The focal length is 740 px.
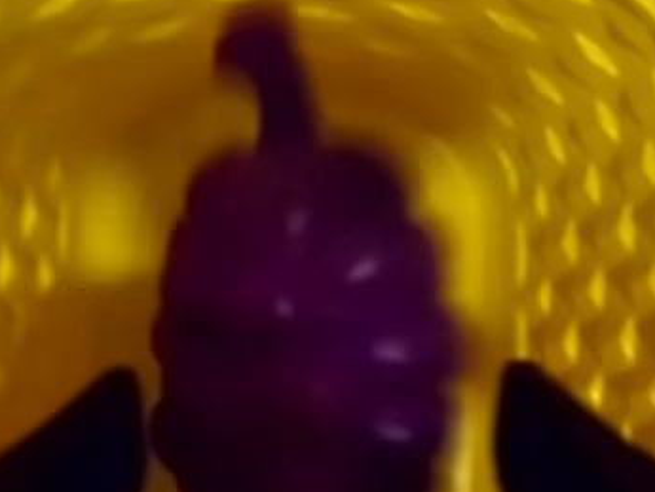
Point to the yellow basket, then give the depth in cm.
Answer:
(14, 94), 14.8 cm

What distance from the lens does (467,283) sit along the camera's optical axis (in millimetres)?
226

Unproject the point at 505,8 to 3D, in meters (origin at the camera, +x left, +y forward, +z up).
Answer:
(-0.045, 0.176, 0.060)

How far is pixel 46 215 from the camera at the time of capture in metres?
0.180

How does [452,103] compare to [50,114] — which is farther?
[452,103]

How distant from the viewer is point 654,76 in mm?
168

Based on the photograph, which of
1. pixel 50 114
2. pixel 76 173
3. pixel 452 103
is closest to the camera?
pixel 50 114

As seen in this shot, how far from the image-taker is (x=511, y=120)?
0.207m

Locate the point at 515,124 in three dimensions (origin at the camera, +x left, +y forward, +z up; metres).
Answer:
(-0.055, 0.208, 0.035)

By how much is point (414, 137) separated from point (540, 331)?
0.229ft

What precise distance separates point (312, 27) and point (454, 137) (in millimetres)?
58

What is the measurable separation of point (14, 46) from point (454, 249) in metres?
0.142

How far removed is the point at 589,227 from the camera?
0.649 feet

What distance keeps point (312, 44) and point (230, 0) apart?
0.106 feet

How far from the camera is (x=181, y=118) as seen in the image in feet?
0.677

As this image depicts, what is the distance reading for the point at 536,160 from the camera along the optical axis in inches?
8.23

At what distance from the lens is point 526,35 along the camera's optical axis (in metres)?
0.181

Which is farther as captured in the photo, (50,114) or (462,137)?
(462,137)
